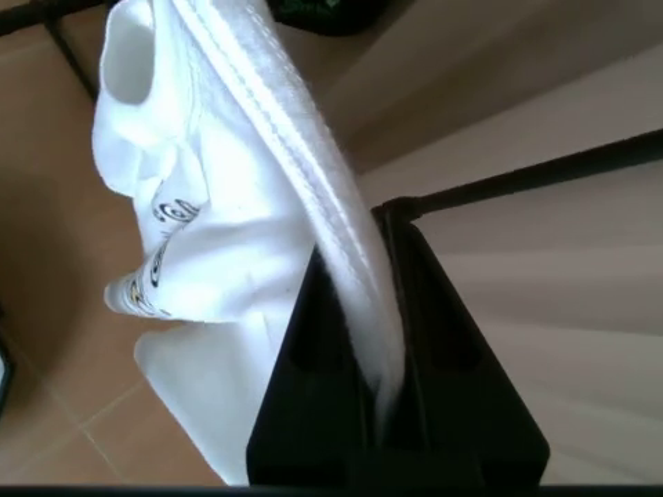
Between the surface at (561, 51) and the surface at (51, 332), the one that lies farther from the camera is the surface at (51, 332).
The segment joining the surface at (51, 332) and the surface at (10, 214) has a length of 29.1 centimetres.
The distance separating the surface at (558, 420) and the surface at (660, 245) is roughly 50.3 centimetres.
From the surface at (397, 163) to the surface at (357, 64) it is 20.1 centimetres.
